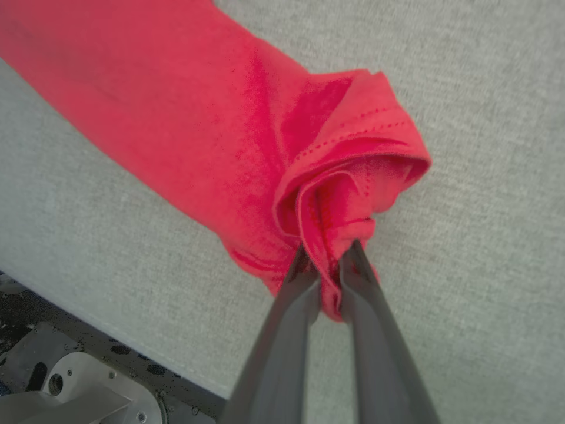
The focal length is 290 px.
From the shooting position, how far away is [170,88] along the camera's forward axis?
14.4 centimetres

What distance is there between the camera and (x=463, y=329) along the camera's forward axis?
105 mm

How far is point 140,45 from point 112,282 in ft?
0.39

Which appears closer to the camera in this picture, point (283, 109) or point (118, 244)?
point (283, 109)

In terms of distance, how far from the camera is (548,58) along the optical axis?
10.2cm

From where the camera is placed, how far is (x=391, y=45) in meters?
0.12

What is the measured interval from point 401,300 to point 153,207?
0.407 ft

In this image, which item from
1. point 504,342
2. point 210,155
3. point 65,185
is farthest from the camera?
point 65,185

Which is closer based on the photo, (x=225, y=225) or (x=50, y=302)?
(x=225, y=225)

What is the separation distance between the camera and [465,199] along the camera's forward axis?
10.7 centimetres

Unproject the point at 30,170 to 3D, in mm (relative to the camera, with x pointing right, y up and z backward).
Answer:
(-142, 24, -176)

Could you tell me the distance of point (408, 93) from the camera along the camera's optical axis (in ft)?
0.38

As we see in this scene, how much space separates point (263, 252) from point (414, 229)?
0.208 ft

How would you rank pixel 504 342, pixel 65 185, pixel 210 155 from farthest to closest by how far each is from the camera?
pixel 65 185, pixel 210 155, pixel 504 342

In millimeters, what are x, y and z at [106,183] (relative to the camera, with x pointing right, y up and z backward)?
(-90, 15, -159)

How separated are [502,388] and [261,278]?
0.346 feet

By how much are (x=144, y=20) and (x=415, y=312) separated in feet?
0.60

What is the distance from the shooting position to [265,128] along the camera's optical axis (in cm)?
13.0

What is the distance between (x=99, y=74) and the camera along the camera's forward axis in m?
0.15

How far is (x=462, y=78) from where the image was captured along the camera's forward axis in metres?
0.11

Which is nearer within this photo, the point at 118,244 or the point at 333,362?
the point at 333,362

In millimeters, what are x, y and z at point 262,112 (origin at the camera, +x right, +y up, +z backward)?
(-9, 44, -131)
